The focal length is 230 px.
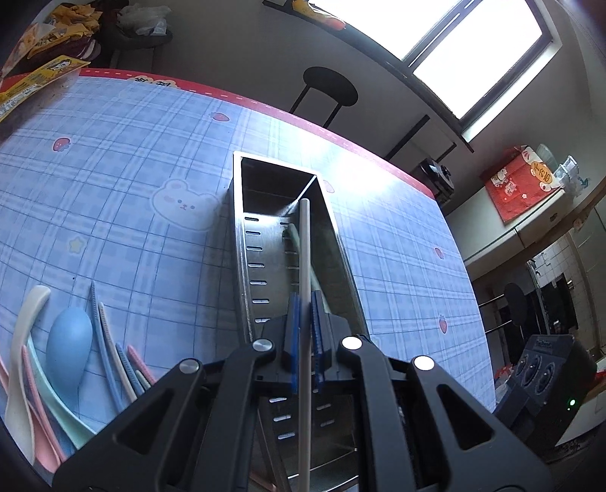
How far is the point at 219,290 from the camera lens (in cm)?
17.0

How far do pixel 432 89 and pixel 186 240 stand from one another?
62.18 inches

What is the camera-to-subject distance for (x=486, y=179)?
1.346 meters

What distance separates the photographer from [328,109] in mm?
1014

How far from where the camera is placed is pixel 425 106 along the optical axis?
3.366 feet

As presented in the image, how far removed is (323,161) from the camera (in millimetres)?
348

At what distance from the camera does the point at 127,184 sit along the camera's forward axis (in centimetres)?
16.6

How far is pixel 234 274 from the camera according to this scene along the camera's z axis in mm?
177

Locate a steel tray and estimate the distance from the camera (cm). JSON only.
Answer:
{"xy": [242, 265], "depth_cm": 14.6}

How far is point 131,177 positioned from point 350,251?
0.817 feet

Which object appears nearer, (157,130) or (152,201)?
(152,201)

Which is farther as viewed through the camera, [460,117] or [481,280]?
[481,280]

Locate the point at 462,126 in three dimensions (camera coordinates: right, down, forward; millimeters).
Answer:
(1147, -834, 1236)

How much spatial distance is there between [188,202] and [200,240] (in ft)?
0.135

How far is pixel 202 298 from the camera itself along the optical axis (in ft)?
0.523

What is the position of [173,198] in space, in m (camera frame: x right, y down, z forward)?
(-0.118, -0.040, 0.187)

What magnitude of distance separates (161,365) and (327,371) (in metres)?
0.119

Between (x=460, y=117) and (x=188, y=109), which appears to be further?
(x=460, y=117)
